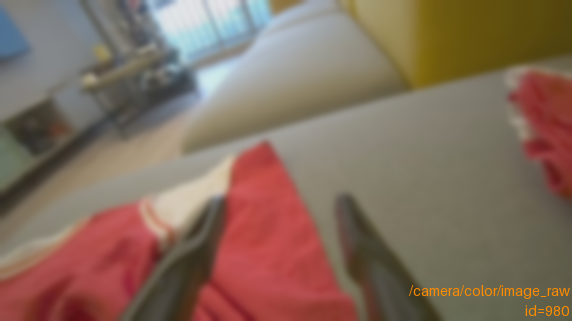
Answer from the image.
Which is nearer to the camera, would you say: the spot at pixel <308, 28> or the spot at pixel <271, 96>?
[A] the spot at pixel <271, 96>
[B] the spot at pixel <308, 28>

[A] the spot at pixel <271, 96>

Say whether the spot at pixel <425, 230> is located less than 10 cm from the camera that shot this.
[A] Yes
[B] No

[B] No

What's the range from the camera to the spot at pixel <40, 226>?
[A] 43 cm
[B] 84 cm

[A] 43 cm

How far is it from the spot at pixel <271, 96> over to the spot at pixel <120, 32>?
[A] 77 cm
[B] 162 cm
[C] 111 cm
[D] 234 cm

[D] 234 cm

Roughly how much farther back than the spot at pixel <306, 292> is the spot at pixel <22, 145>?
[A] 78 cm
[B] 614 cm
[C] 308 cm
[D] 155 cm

[D] 155 cm

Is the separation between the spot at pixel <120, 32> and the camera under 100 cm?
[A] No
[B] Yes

[A] No

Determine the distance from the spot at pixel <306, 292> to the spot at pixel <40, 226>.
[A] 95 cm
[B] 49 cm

[B] 49 cm

